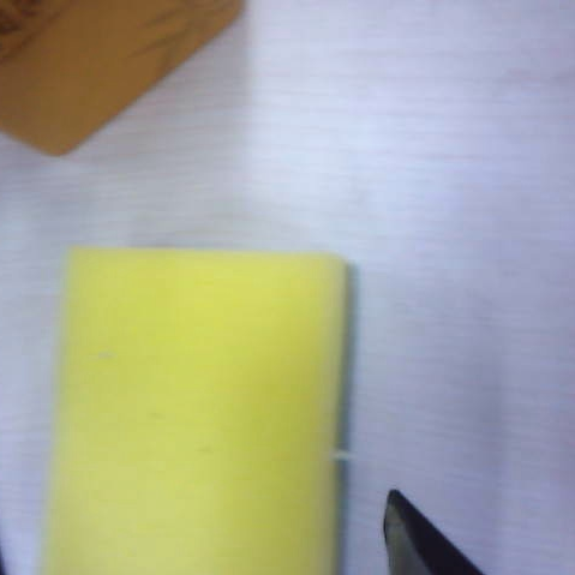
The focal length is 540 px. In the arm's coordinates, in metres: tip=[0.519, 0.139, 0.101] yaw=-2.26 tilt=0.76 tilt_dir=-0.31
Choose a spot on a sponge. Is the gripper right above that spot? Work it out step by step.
Sponge: pixel (196, 414)
Going straight down, the gripper lands at: (217, 474)
Offset right in the picture ≈ -0.004 m
Offset up in the picture ≈ 0.012 m
Picture right, in the arm's axes = (cos(yaw), sin(yaw)) = (cos(-2.26), sin(-2.26)) = (-0.636, -0.772)
Picture up, in the arm's axes = (-sin(yaw), cos(yaw)) = (0.772, -0.636)
Move = offset right · picture right + offset up · picture up = -0.004 · (-0.636, -0.772) + 0.012 · (0.772, -0.636) = (0.012, -0.005) m
Goal = tip + move = (0.519, 0.139) + (0.012, -0.005) = (0.531, 0.134) m
Distance to move = √(0.012² + (-0.005)²) = 0.013 m
Lined up (within 0.02 m)? 0.013 < 0.02, so yes
